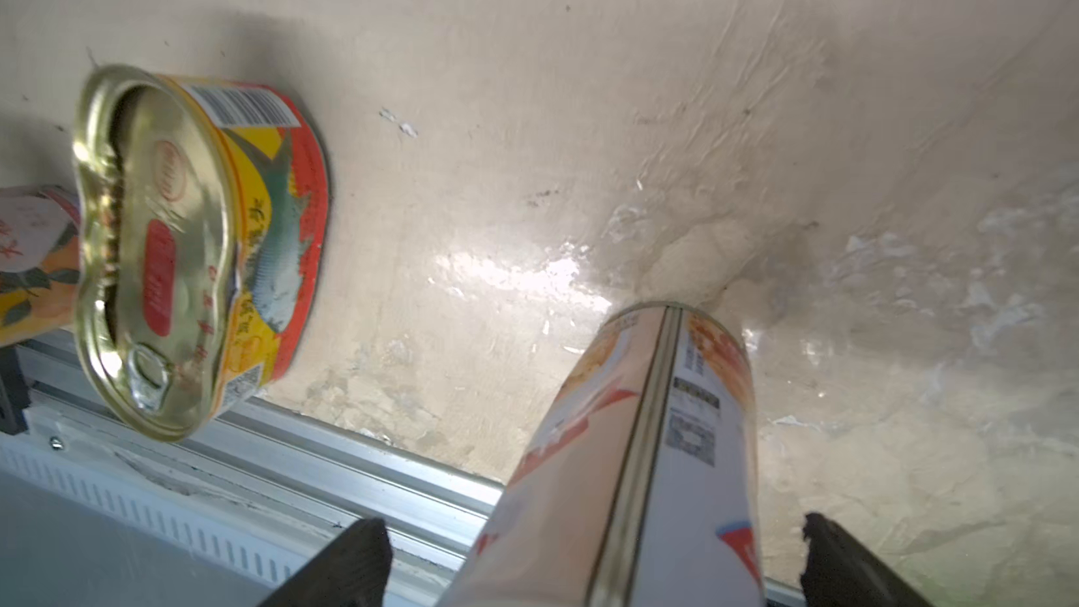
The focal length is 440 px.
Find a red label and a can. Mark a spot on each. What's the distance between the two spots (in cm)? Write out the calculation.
Red label: at (159, 241), depth ≈ 16.1 cm
Can: at (198, 156), depth ≈ 14.2 cm
Gap in the image plane ≈ 3.9 cm
Depth gap = 16.1 − 14.2 = 1.9 cm
Straight-line distance = √(gap in the image plane² + depth gap²) = √(3.9² + 1.9²) = 4.3 cm
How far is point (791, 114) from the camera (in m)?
0.134
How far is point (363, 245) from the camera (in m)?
0.188
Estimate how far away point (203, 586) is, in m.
0.299
